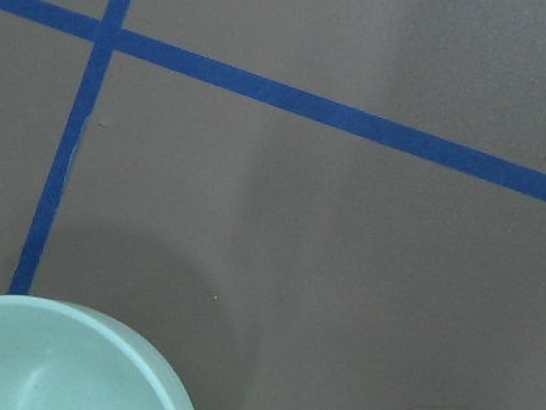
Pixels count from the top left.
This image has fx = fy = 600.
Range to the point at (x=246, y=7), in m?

0.260 m

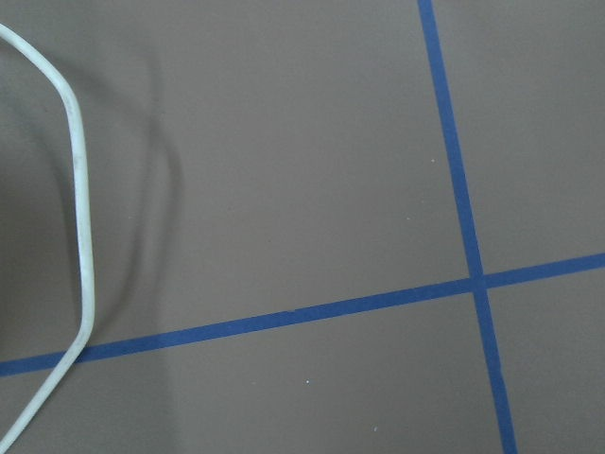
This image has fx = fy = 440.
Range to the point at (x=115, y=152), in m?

0.311 m

